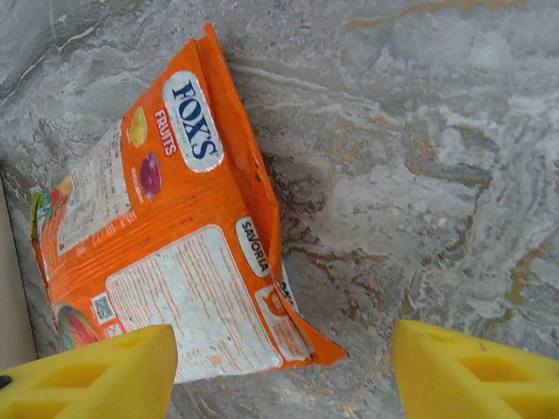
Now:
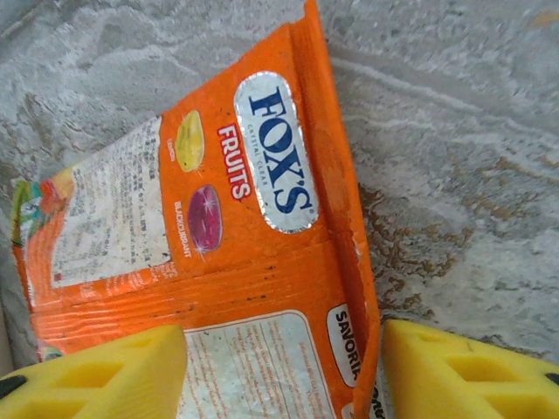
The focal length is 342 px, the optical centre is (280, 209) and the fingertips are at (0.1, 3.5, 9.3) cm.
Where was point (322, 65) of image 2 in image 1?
[219, 62]
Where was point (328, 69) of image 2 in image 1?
[223, 64]
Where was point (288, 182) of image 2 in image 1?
[200, 138]
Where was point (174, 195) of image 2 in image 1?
[130, 164]
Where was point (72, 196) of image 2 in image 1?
[72, 193]
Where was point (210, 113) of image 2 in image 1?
[148, 105]
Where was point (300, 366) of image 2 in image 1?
[221, 265]
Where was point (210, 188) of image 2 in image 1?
[152, 153]
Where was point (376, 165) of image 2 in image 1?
[271, 136]
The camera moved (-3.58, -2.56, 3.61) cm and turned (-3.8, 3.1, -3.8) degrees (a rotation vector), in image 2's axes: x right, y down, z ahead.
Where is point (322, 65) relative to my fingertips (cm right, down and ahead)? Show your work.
Match in image 1: (219, 62)
Lens distortion: small
Without the rotation = (219, 62) rotated by (3.8, -3.1, 3.8) degrees = (209, 28)
Disparity in x = 209 - 322 = -113 px
Pixels from centre = 209 - 280 = -71 px
Depth = (focal length * move right - pixels from centre * move ahead) / disparity = (342 * (-3.58) - (-71) * 3.61) / (-113) = (-1224.36 - (-256.31)) / (-113) = -968.05 / (-113) = 8.6 cm
Right of the camera = (x - centre x) * depth / focal length = (322 - 280) * 8.6 / 342 = 1.1 cm
Down from the camera = (y - centre y) * depth / focal length = (65 - 209) * 8.6 / 342 = -3.6 cm
Offset = (right, down, depth) - fingertips = (1.1, -3.6, 8.6) - (0.1, 3.5, 9.3) = (1.0, -7.1, -0.7) cm
Between the fingers? no
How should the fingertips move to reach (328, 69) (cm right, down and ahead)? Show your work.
Match in image 1: (223, 64)
Lens distortion: small
Without the rotation = (223, 64) rotated by (3.8, -3.1, 3.8) degrees = (213, 31)
Disparity in x = 213 - 328 = -115 px
Pixels from centre = 213 - 280 = -67 px
Depth = (focal length * move right - pixels from centre * move ahead) / disparity = (342 * (-3.58) - (-67) * 3.61) / (-115) = (-1224.36 - (-241.87)) / (-115) = -982.49 / (-115) = 8.5 cm
Right of the camera = (x - centre x) * depth / focal length = (328 - 280) * 8.5 / 342 = 1.2 cm
Down from the camera = (y - centre y) * depth / focal length = (69 - 209) * 8.5 / 342 = -3.5 cm
Offset = (right, down, depth) - fingertips = (1.2, -3.5, 8.5) - (0.1, 3.5, 9.3) = (1.1, -7.0, -0.8) cm
Between the fingers? no
